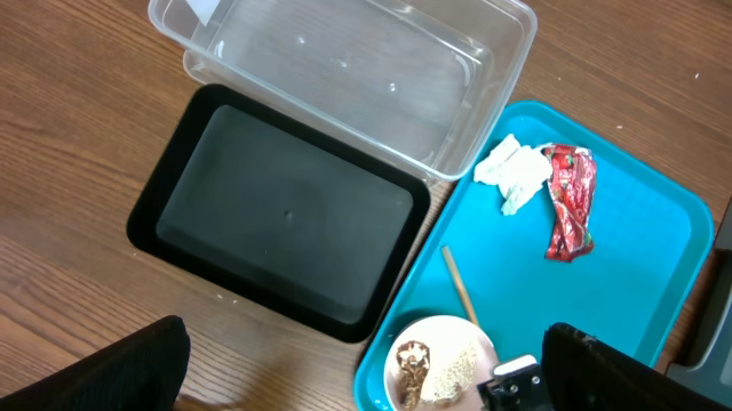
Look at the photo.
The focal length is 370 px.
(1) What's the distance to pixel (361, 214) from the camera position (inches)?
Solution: 16.6 in
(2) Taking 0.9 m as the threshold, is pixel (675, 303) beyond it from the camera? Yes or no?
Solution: no
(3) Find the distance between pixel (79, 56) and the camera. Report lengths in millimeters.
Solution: 406 mm
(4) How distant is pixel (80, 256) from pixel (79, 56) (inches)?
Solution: 8.7 in
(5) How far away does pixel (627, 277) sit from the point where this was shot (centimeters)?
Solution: 44.5 cm
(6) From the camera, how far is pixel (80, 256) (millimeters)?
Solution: 393 mm
